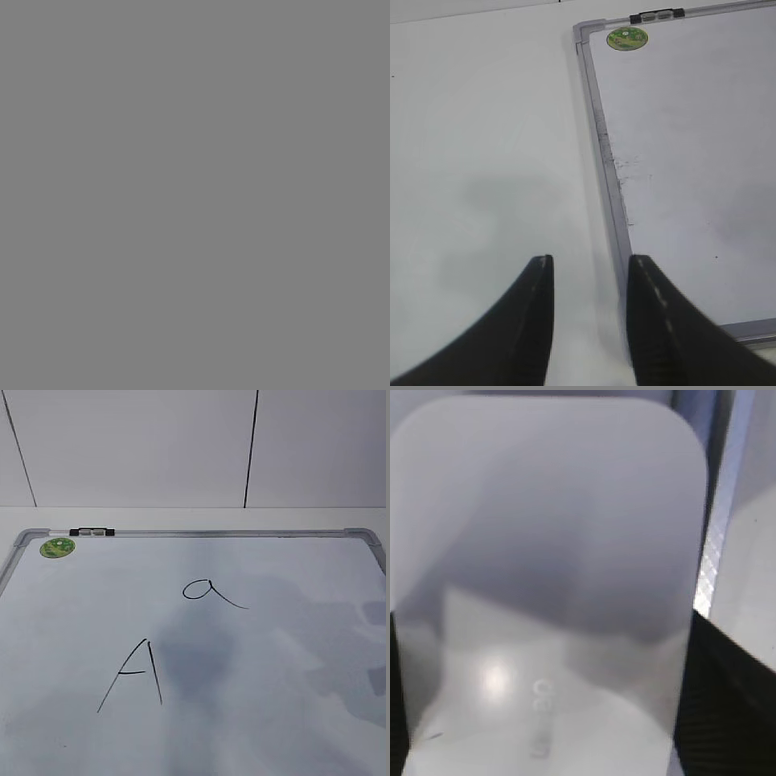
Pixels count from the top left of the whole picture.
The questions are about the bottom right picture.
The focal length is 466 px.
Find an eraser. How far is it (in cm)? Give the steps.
Location: (543, 530)
Opposite edges: (396, 586), (694, 586)
Apparent span = 694 - 396 = 298 px
Physical span ≈ 6.1 cm
Distance = focal length · physical span / apparent span = 466 · 6.1 / 298 = 9.5 cm
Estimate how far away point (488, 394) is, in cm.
11.5
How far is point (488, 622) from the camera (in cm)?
9.7
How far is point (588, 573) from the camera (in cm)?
9.5
